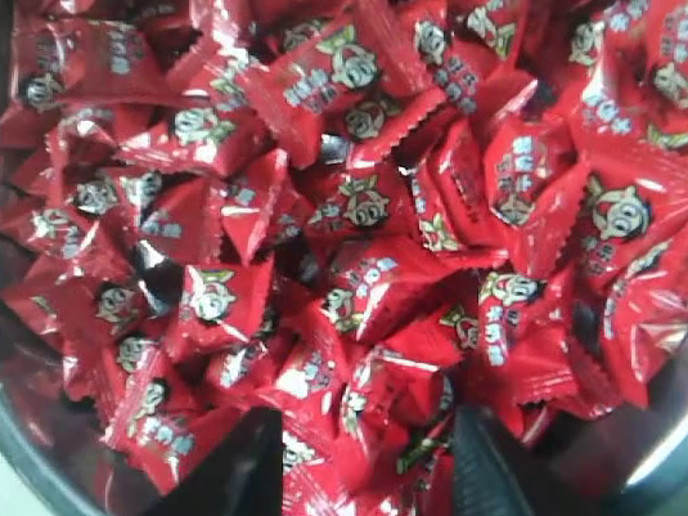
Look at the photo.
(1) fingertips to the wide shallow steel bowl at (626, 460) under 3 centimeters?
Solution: No
